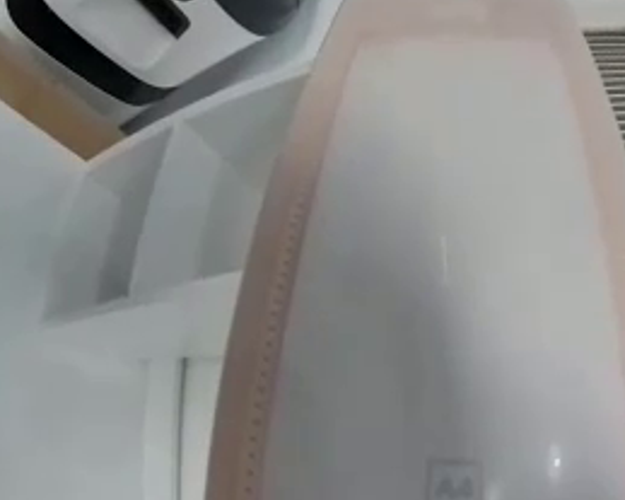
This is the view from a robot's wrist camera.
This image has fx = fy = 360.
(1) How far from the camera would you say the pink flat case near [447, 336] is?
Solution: I'd estimate 7.1 cm.
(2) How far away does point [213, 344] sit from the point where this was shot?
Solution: About 53.2 cm.
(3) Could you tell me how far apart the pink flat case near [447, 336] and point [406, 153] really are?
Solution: ~5.3 cm
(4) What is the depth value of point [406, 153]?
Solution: 9.9 cm.
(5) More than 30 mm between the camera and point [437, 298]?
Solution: Yes.
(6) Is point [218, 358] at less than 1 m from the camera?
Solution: Yes.
